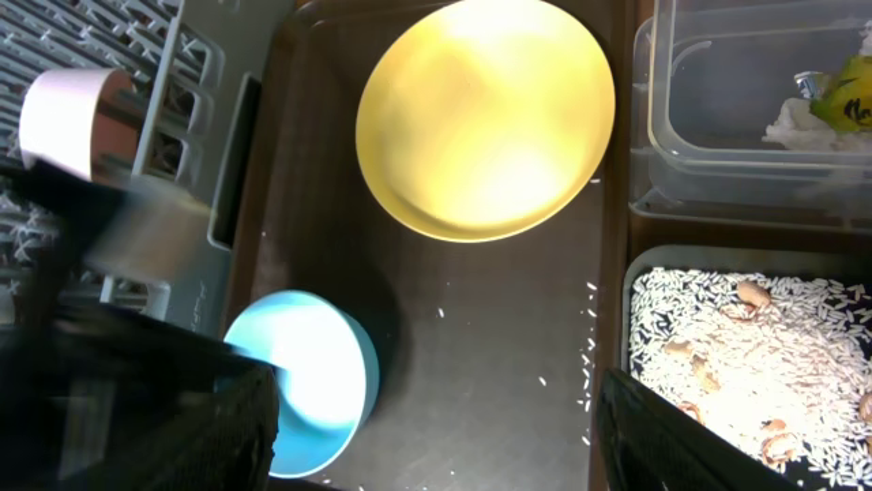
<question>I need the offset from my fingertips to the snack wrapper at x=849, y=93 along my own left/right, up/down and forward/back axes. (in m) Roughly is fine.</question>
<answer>right: 0.20, up: 0.05, forward: 0.16</answer>
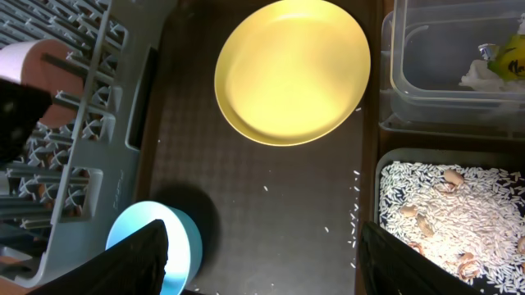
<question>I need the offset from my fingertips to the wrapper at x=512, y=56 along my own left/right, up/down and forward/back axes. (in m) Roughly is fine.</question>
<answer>right: 0.20, up: 0.05, forward: 0.16</answer>
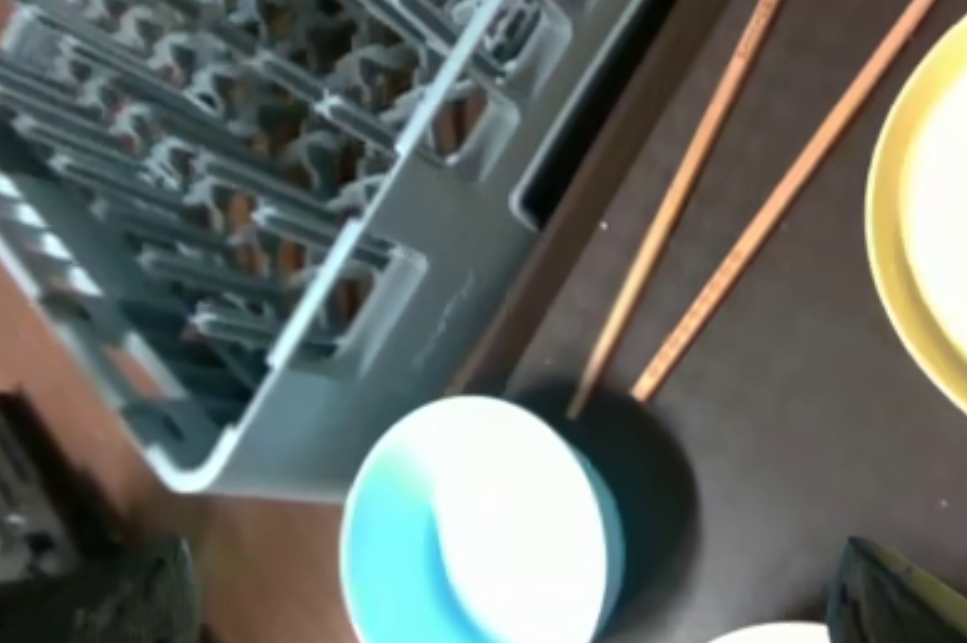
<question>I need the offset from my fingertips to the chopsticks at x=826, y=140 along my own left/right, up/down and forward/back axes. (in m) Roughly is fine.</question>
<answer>right: 0.12, up: 0.00, forward: 0.24</answer>
